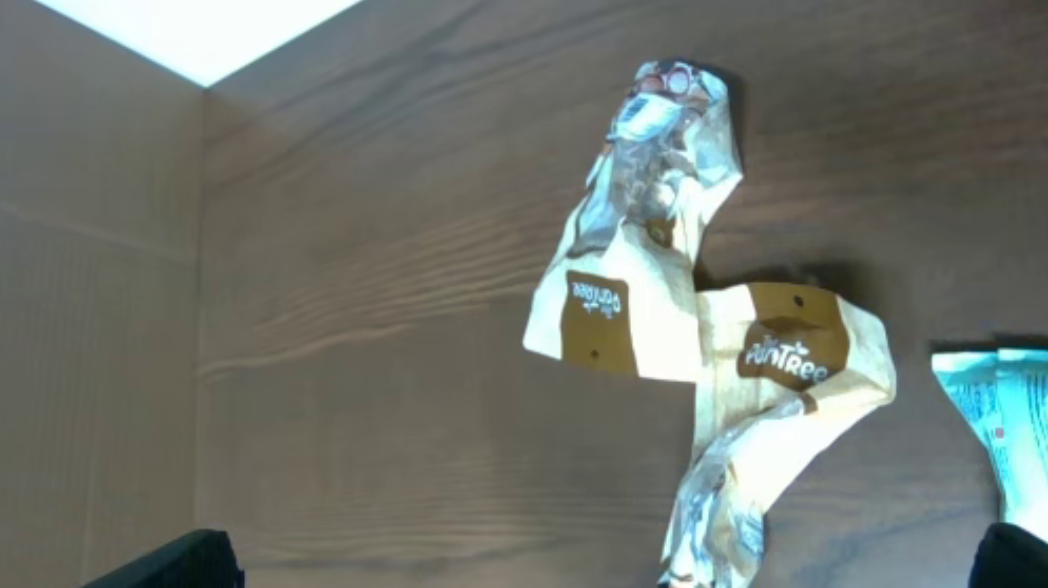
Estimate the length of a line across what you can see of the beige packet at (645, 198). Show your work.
True size ≈ 22.1 cm
Edge pixels: (607, 370), (676, 61)
Size in pixels = √((676 − 607)² + (370 − 61)²) = 317 px
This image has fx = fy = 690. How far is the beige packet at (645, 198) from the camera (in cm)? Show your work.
Distance from the camera = focal length × true size / size in pixels = 690 × 22.1 / 317 = 48.1 cm
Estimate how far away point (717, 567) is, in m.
0.37
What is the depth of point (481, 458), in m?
0.53
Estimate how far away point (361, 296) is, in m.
0.62
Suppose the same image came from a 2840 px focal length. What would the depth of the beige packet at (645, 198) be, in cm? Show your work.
Distance from the camera = focal length × true size / size in pixels = 2840 × 22.1 / 317 = 198.0 cm
